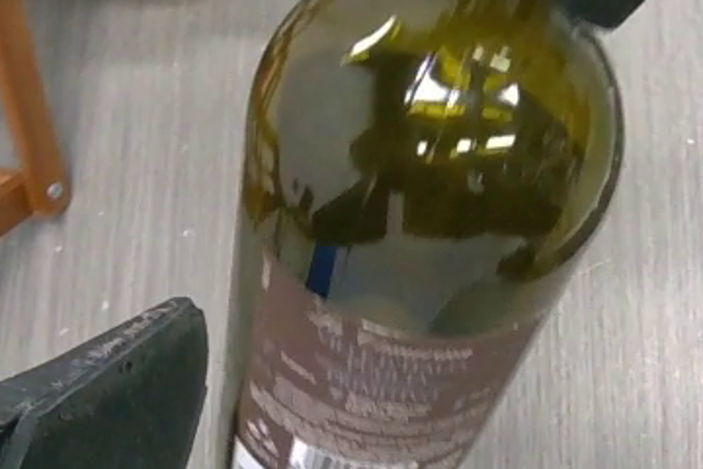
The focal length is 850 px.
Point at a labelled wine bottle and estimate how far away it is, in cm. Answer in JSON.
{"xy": [432, 112], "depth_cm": 13.6}
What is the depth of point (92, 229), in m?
0.430
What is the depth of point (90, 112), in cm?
44.7
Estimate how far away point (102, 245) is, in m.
0.427
